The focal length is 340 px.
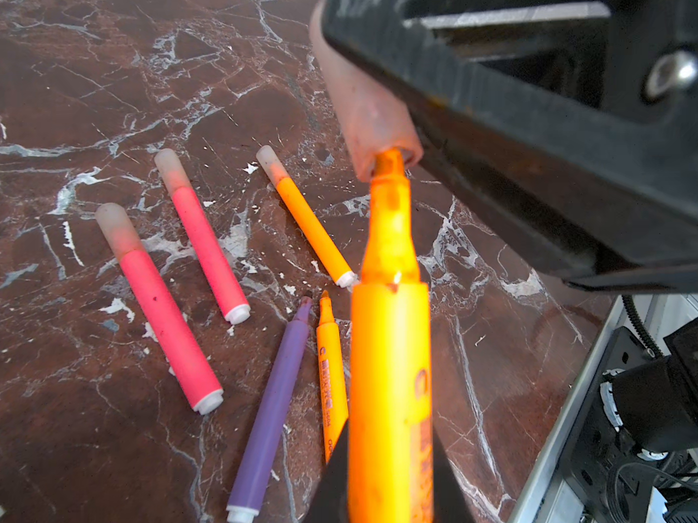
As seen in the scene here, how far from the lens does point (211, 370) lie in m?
0.200

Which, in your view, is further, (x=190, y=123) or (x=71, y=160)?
(x=190, y=123)

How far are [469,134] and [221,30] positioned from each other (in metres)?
0.421

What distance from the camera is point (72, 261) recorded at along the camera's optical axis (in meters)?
0.217

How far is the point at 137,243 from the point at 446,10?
217 millimetres

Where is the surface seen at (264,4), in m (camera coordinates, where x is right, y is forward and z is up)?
(-0.108, 0.445, 0.317)

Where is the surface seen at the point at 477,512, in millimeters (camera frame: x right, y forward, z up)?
(84, 213, -149)

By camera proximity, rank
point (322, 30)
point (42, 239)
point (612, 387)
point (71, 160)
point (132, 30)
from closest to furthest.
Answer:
point (322, 30) → point (42, 239) → point (71, 160) → point (612, 387) → point (132, 30)

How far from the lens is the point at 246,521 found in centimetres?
17.2

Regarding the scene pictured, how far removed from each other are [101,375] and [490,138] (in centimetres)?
21.6

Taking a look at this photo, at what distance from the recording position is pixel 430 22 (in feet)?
0.228

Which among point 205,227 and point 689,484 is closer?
point 205,227

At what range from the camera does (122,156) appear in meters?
0.263

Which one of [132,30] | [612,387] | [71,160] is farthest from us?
[132,30]

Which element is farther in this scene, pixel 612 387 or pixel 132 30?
pixel 132 30

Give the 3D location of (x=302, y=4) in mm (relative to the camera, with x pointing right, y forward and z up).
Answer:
(-64, 484, 349)

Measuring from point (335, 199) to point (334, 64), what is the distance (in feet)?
0.794

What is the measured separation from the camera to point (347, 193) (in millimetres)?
319

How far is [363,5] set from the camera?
0.064 metres

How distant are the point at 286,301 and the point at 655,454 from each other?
32.0 cm

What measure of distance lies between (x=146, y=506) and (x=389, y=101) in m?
0.199

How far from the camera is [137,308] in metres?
0.215

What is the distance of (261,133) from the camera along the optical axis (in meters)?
0.322
